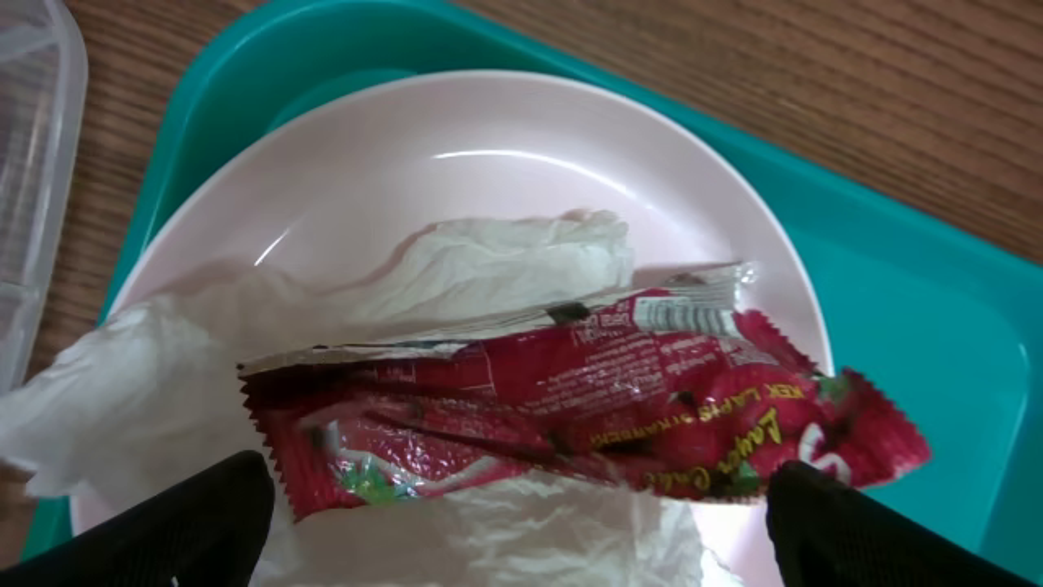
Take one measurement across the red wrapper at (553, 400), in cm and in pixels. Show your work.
Physical span ≈ 13.4 cm
Endpoints: (255, 417), (870, 383)
Apparent span = √((870 - 255)² + (417 - 383)²) = 616 px
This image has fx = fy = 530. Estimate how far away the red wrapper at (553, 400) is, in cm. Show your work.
Distance = focal length · physical span / apparent span = 530 · 13.4 / 616 = 11.5 cm
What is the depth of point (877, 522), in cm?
7.0
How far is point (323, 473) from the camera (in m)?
0.101
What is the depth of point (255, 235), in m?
0.121
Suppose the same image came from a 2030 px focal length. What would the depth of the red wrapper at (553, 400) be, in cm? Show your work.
Distance = focal length · physical span / apparent span = 2030 · 13.4 / 616 = 44.2 cm
